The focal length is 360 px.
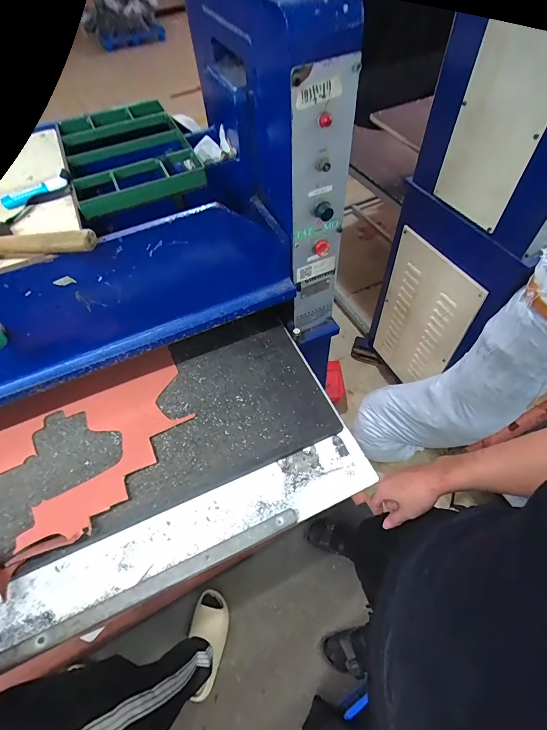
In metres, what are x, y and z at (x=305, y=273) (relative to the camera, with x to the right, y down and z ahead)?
(0.063, -0.179, 0.695)

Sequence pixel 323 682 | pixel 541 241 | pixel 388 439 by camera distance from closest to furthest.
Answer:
pixel 541 241 → pixel 323 682 → pixel 388 439

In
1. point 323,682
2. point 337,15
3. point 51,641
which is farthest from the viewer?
point 323,682

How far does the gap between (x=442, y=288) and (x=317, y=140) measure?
0.874m

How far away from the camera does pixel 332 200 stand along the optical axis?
578 millimetres

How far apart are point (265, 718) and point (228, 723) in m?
0.111

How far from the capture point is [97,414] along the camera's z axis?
0.695m

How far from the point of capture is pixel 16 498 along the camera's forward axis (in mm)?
623

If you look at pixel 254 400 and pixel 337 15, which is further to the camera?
pixel 254 400

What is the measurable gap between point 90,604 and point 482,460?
625 mm

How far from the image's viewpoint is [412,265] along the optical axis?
4.263 feet

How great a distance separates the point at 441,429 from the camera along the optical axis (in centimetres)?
131.2

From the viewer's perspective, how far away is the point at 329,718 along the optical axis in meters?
0.976

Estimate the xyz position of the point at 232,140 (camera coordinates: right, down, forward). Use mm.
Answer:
(-73, -400, 633)

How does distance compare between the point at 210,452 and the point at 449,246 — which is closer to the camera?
the point at 210,452

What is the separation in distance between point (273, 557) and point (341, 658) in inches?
13.82

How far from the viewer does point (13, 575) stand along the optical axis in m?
0.571

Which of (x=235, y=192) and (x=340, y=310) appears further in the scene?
(x=340, y=310)

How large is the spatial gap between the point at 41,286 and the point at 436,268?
113.0 cm

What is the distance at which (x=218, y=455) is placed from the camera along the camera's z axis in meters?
0.652

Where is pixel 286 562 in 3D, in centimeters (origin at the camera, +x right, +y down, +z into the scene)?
(4.6, 70.7, 127.6)

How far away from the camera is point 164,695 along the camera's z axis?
2.654 feet

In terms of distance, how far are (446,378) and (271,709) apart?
117.5 centimetres
